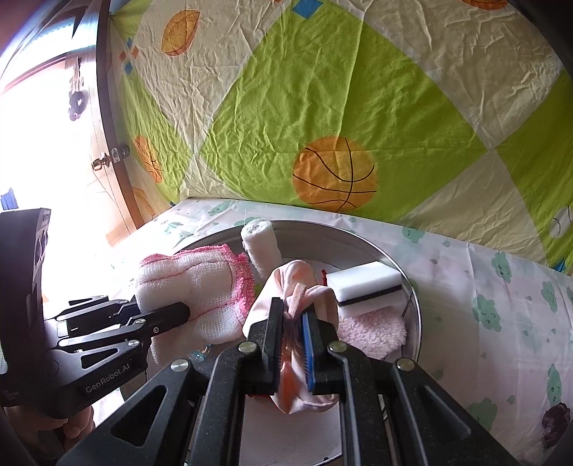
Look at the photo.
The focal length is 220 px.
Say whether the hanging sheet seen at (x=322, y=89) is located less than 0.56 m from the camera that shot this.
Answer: Yes
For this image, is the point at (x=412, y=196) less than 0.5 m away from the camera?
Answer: Yes
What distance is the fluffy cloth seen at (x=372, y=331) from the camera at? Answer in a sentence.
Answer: The fluffy cloth seen at (x=372, y=331) is at a depth of 0.164 m.
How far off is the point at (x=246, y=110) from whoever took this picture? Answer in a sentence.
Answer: The estimated depth of the point at (x=246, y=110) from the camera is 0.328 m.
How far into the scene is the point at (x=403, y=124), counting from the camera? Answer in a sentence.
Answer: The camera depth at the point at (x=403, y=124) is 0.236 m.
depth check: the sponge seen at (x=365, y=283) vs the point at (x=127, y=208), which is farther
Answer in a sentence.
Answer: As for the sponge seen at (x=365, y=283) and the point at (x=127, y=208), the farther away is the point at (x=127, y=208).
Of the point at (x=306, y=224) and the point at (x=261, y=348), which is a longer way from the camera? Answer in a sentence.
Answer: Seen from the camera, of the point at (x=306, y=224) and the point at (x=261, y=348) the further one is the point at (x=306, y=224).
